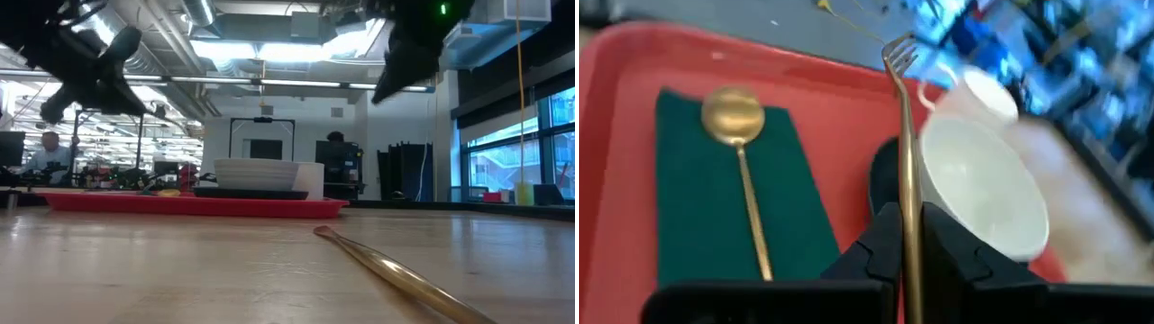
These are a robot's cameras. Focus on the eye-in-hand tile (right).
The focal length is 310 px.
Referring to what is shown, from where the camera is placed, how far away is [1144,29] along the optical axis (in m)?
2.24

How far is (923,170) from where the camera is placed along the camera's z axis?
0.25 meters

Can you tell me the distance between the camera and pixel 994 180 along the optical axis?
1.127ft

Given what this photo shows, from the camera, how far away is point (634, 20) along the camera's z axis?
0.29 meters

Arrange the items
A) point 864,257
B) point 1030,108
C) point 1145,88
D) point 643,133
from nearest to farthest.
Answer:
1. point 864,257
2. point 643,133
3. point 1030,108
4. point 1145,88

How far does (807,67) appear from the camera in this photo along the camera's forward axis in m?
0.38

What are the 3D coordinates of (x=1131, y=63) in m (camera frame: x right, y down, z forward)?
(1.958, -0.731, 2.242)

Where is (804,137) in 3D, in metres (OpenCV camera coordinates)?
(-0.065, -0.025, 0.323)

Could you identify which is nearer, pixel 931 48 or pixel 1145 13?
pixel 1145 13

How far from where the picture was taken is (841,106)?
38.4 cm

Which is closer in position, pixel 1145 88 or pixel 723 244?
pixel 723 244

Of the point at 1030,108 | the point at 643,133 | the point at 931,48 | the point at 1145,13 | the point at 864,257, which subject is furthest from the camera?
the point at 931,48

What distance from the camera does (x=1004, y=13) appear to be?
3.02 m

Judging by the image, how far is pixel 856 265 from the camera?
0.06m

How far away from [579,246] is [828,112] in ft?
0.81

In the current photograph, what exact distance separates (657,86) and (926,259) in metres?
0.30

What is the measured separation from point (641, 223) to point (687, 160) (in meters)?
0.06

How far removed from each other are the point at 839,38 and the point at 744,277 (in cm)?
231.5

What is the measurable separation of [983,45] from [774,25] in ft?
7.14

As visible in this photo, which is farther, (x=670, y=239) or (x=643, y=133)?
(x=643, y=133)

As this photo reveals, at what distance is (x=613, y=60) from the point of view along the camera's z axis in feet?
0.85

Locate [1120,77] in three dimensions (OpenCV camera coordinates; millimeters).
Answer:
(1668, -555, 1990)

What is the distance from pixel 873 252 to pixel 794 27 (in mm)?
2276
